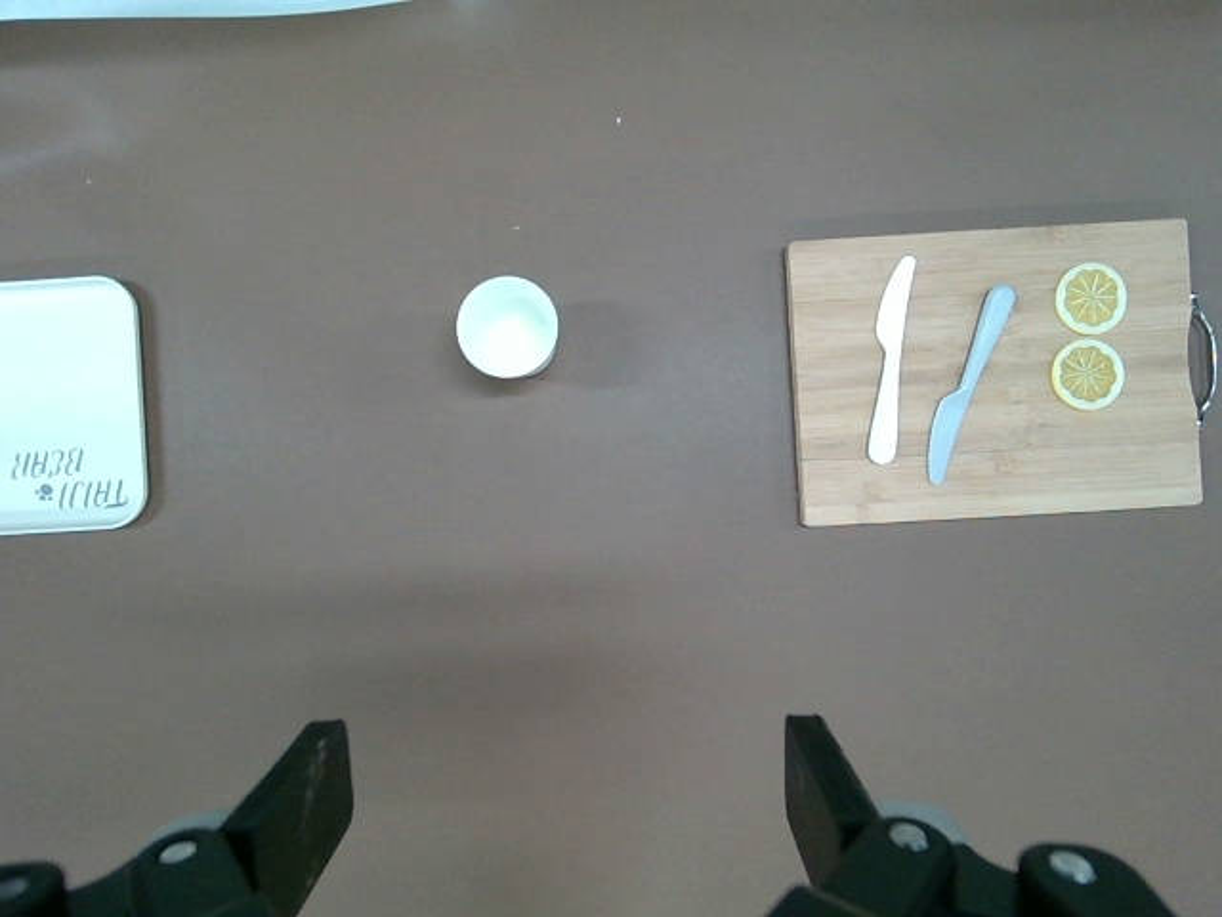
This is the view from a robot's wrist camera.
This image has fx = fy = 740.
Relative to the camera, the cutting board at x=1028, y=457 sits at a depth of 24.1 in.
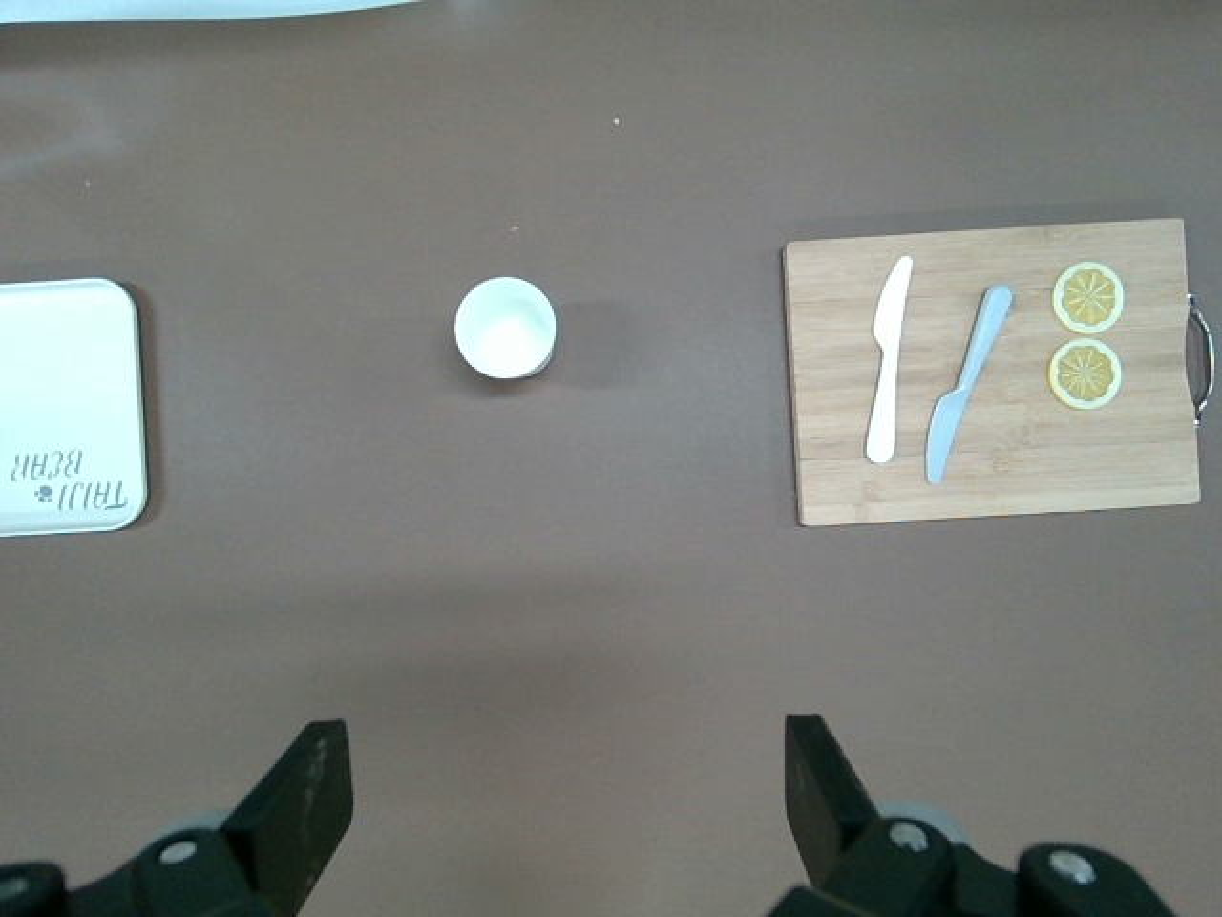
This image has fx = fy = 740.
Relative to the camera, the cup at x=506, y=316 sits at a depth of 22.8 in.
